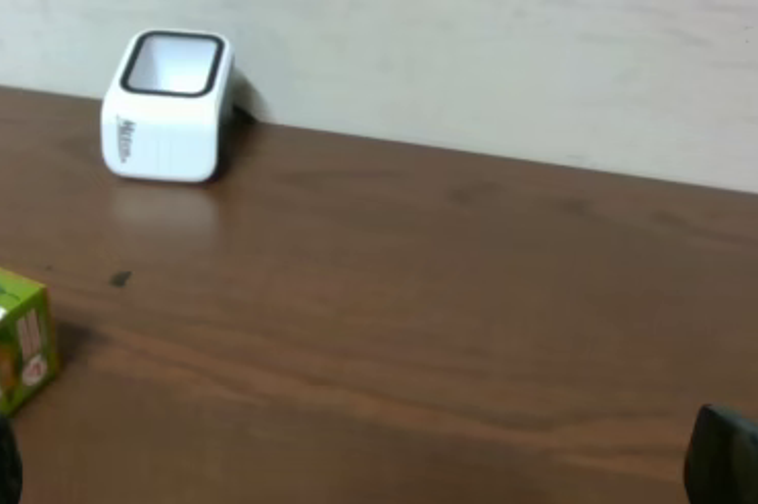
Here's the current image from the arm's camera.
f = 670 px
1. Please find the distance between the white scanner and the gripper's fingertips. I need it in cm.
roughly 42.8 cm
